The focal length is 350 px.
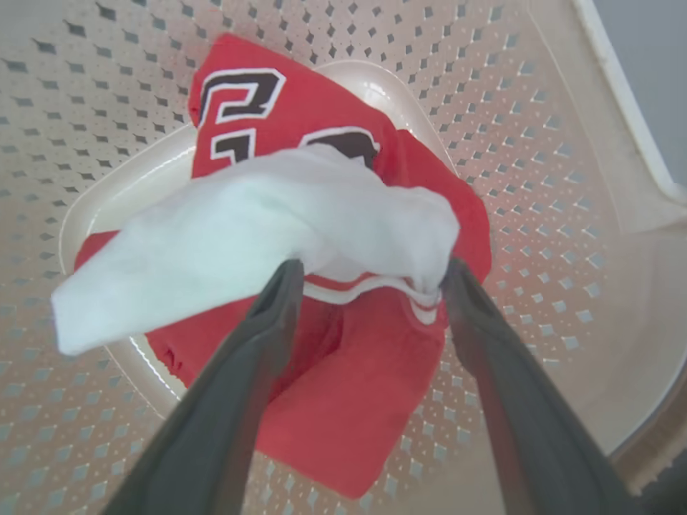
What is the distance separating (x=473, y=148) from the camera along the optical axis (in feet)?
0.714

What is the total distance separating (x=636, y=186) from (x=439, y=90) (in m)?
0.127

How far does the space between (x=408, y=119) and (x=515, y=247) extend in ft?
0.374

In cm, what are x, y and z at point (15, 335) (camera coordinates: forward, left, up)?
(18.1, 15.8, -3.8)

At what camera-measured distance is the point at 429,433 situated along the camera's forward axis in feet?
0.572

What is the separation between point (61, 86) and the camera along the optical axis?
15.1 cm

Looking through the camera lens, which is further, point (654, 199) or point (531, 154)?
point (531, 154)

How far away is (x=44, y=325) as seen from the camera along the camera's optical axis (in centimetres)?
19.8

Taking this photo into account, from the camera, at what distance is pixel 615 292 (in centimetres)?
14.8

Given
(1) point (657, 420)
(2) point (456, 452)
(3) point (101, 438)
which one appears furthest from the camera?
(3) point (101, 438)

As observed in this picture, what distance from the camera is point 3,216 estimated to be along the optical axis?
0.181 metres

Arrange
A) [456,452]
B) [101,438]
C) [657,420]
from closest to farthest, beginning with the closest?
1. [657,420]
2. [456,452]
3. [101,438]

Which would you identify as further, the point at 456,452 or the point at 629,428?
the point at 456,452

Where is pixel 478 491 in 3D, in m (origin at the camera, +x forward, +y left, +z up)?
(0.136, -0.053, -0.093)

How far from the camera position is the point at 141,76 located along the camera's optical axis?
167 mm

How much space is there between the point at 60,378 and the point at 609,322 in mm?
271

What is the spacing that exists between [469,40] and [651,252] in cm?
13.2

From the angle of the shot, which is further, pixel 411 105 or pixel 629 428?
pixel 411 105

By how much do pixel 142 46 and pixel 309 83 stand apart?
2.82 inches

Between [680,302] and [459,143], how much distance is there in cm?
15.0

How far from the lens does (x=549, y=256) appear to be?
18.9 centimetres

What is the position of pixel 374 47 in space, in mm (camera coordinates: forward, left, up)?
(206, -18, 125)

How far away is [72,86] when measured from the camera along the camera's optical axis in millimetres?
153
